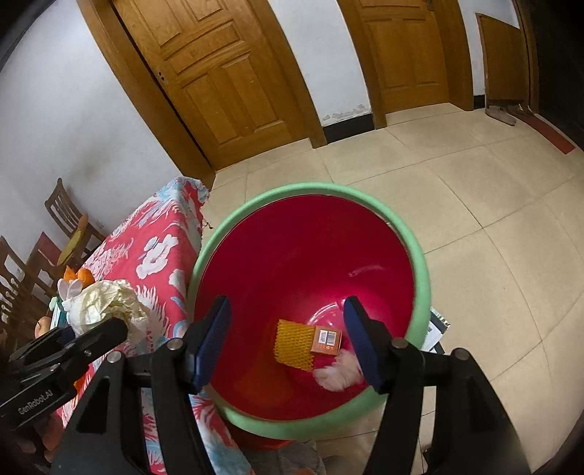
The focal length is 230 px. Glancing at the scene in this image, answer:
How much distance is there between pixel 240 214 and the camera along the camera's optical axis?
0.265 metres

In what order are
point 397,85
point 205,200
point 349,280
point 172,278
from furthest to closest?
point 397,85 → point 205,200 → point 349,280 → point 172,278

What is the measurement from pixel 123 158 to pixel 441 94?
8.276 feet

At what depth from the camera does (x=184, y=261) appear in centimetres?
23.7

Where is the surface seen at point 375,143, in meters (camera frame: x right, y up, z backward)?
(0.519, 0.593, -1.192)

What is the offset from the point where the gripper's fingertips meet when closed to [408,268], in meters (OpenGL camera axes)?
(0.094, 0.015, -0.031)

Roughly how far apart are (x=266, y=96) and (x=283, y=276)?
55.23 inches

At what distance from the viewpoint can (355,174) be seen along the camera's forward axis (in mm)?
1078

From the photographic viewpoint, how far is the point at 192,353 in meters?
0.071

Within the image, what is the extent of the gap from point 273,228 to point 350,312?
0.189 metres

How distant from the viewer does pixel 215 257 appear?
26.5 centimetres

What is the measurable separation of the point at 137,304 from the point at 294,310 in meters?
0.284

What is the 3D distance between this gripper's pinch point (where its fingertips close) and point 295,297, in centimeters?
25.7

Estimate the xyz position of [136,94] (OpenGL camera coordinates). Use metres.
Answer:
(-0.942, 0.908, -0.914)

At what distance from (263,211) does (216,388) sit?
200 millimetres

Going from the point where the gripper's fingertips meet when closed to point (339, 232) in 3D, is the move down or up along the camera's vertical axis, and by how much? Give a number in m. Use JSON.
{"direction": "up", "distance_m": 0.048}

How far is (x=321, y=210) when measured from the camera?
25.3 centimetres

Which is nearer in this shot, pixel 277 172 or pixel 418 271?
pixel 418 271

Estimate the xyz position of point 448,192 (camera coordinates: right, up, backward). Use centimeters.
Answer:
(70.2, 21.7, -79.0)

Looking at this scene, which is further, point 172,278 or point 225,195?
point 225,195

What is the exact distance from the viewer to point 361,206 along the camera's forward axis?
0.212m

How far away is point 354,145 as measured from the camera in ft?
4.102

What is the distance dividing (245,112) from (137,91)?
0.780 metres

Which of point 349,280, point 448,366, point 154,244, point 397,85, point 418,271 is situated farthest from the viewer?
point 397,85

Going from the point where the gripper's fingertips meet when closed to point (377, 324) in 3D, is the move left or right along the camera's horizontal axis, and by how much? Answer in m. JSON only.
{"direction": "right", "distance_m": 0.038}

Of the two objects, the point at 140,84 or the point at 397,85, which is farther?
the point at 397,85

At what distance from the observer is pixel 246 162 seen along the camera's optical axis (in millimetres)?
1608
